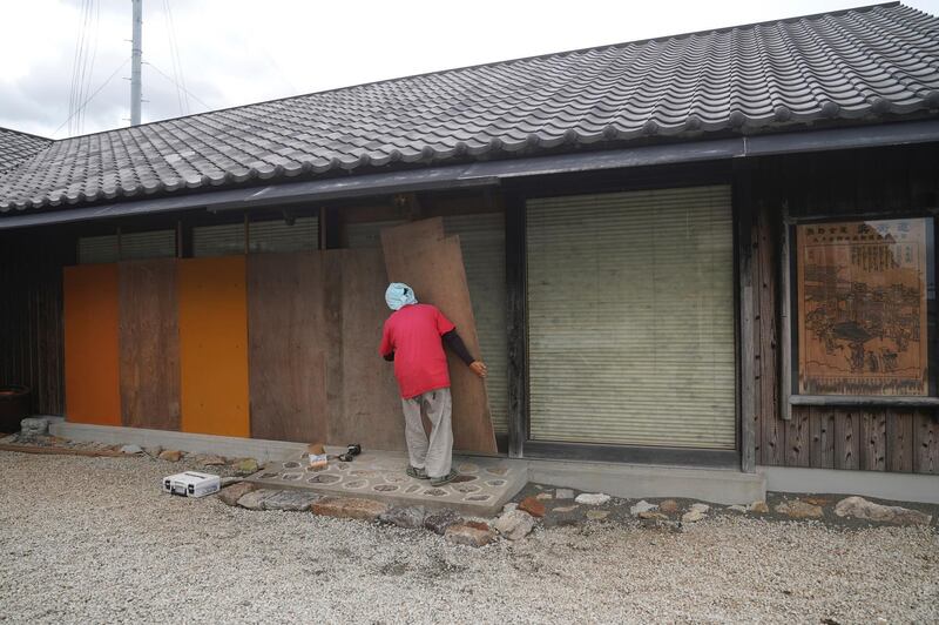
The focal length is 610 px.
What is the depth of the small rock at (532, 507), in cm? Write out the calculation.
Edges: (520, 501), (545, 515)
Actual size ≈ 25.7 cm
Size in the image = √((545 − 520)² + (515 − 501)²) = 29 px
Depth = focal length × actual size ÷ size in the image = 610 × 25.7 ÷ 29 = 540.6 cm
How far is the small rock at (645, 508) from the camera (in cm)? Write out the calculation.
Edges: (632, 515), (657, 504)
Actual size ≈ 25.0 cm
Size in the image = √((657 − 632)² + (515 − 504)²) = 27 px
Depth = focal length × actual size ÷ size in the image = 610 × 25.0 ÷ 27 = 564.8 cm
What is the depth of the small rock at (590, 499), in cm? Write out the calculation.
Edges: (574, 498), (610, 499)
Actual size ≈ 34.9 cm
Size in the image = √((610 − 574)² + (499 − 498)²) = 36 px
Depth = focal length × actual size ÷ size in the image = 610 × 34.9 ÷ 36 = 591.4 cm
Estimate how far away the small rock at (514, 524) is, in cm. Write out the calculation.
Edges: (494, 523), (535, 523)
Actual size ≈ 33.8 cm
Size in the image = 535 − 494 = 41 px
Depth = focal length × actual size ÷ size in the image = 610 × 33.8 ÷ 41 = 502.9 cm
